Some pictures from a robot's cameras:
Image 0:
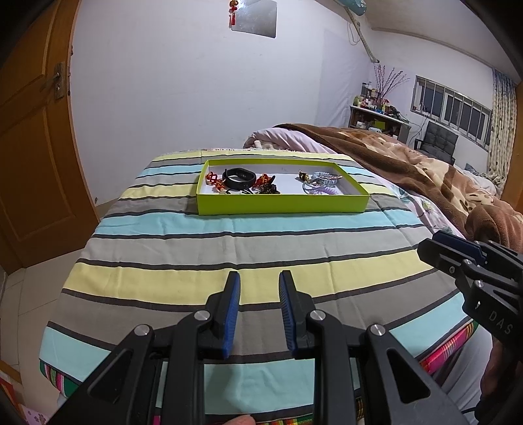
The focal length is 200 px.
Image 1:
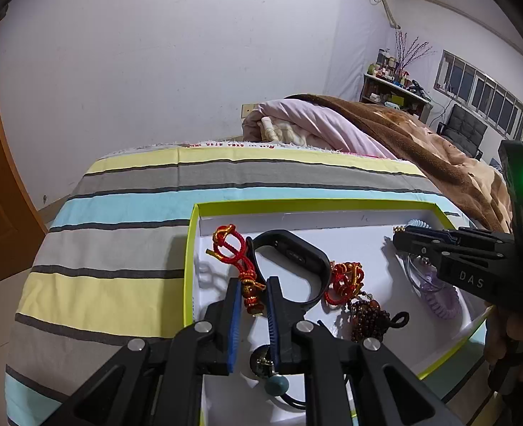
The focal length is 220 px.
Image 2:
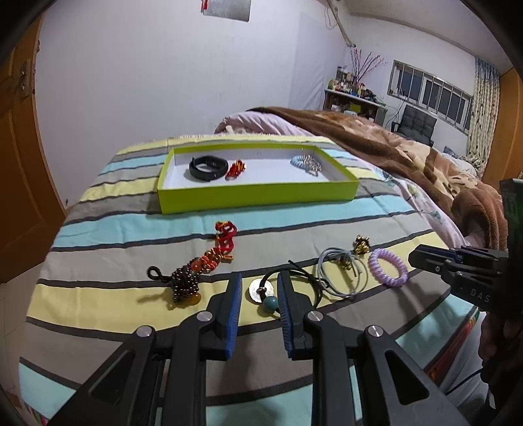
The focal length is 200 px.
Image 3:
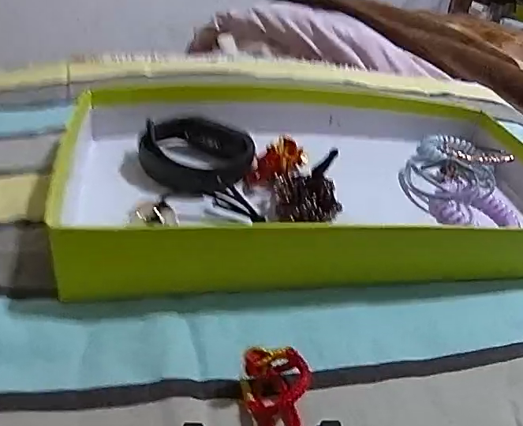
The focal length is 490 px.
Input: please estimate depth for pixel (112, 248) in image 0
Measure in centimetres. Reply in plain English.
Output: The depth of pixel (112, 248) in image 0 is 21.4 cm.
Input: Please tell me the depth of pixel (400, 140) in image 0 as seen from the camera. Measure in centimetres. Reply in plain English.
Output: Along the camera's viewing axis, pixel (400, 140) in image 0 is 174.1 cm out.
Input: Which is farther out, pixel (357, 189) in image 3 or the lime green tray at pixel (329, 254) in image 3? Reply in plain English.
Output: Between pixel (357, 189) in image 3 and the lime green tray at pixel (329, 254) in image 3, the more distant from the lens is pixel (357, 189) in image 3.
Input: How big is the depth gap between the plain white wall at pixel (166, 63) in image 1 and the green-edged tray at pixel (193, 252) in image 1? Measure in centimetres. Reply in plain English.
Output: The front-to-back separation from the green-edged tray at pixel (193, 252) in image 1 back to the plain white wall at pixel (166, 63) in image 1 is 67.0 cm.
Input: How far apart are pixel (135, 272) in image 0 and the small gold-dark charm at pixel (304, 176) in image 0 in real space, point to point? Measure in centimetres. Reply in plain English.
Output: The straight-line distance between pixel (135, 272) in image 0 and the small gold-dark charm at pixel (304, 176) in image 0 is 33.5 cm.
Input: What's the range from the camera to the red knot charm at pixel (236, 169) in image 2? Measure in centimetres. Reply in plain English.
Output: The camera is separated from the red knot charm at pixel (236, 169) in image 2 by 29.7 cm.
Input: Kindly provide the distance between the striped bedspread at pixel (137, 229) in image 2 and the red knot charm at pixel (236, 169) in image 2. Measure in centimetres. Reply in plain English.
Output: Measured point to point, the striped bedspread at pixel (137, 229) in image 2 and the red knot charm at pixel (236, 169) in image 2 are 16.8 cm apart.
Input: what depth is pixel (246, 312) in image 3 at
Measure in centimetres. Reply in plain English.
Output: The range from the camera to pixel (246, 312) in image 3 is 18.1 cm.
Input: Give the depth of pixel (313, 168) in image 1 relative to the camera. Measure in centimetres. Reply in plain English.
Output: In camera coordinates, pixel (313, 168) in image 1 has a depth of 28.1 cm.
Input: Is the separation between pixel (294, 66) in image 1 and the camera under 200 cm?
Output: Yes.
